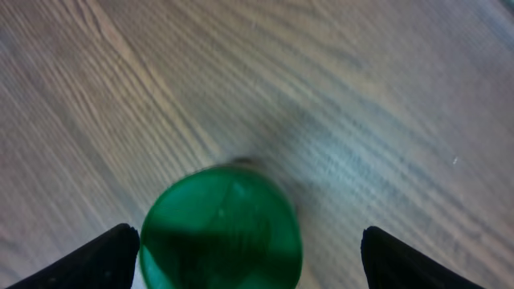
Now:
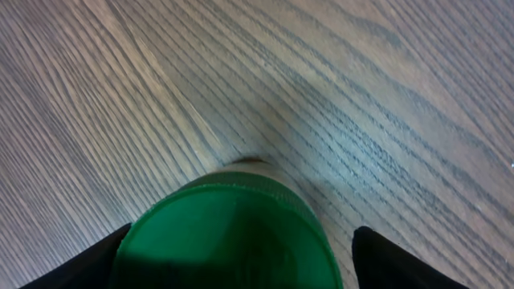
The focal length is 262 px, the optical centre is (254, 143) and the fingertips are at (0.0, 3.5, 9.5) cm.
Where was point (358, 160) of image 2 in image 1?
[332, 160]
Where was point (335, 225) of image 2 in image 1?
[315, 214]
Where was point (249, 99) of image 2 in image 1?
[241, 113]
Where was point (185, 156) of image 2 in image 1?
[190, 161]
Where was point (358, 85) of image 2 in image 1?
[330, 99]
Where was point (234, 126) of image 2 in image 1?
[230, 135]
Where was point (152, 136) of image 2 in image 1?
[162, 145]
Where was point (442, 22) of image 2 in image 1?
[394, 48]
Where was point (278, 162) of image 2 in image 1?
[267, 164]
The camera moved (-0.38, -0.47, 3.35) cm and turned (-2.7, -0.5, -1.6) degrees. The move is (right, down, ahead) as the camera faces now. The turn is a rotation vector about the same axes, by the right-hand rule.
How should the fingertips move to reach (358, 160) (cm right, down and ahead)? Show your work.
Same point in image 1: (332, 160)
Lens distortion: small
Without the rotation = (332, 160) rotated by (2.7, 0.5, 1.6) degrees = (334, 150)
Parallax in x = 334 − 358 = -24 px
Pixels from centre = 334 − 254 = 80 px
Depth = (focal length × move right − pixels from centre × move ahead) / parallax = (262 × (-0.38) − 80 × 3.35) / (-24) = (-99.56 − 268) / (-24) = -367.56 / (-24) = 15.3 cm
Right of the camera = (x − centre x) × depth / focal length = (358 − 254) × 15.3 / 262 = 6.1 cm
Down from the camera = (y − centre y) × depth / focal length = (160 − 143) × 15.3 / 262 = 1.0 cm
Offset = (right, down, depth) − fingertips = (6.1, 1.0, 15.3) − (0.0, 3.5, 9.5) = (6.1, -2.5, 5.8) cm
Between the fingers? no
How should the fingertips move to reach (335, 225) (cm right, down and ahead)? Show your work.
Same point in image 1: (315, 214)
Lens distortion: small
Without the rotation = (315, 214) rotated by (2.7, 0.5, 1.6) degrees = (315, 203)
Parallax in y = 203 − 225 = -22 px
Pixels from centre = 203 − 143 = 60 px
Depth = (focal length × move down − pixels from centre × move ahead) / parallax = (262 × (-0.47) − 60 × 3.35) / (-22) = (-123.14 − 201) / (-22) = -324.14 / (-22) = 14.7 cm
Right of the camera = (x − centre x) × depth / focal length = (335 − 254) × 14.7 / 262 = 4.5 cm
Down from the camera = (y − centre y) × depth / focal length = (225 − 143) × 14.7 / 262 = 4.6 cm
Offset = (right, down, depth) − fingertips = (4.5, 4.6, 14.7) − (0.0, 3.5, 9.5) = (4.5, 1.1, 5.2) cm
Between the fingers? no
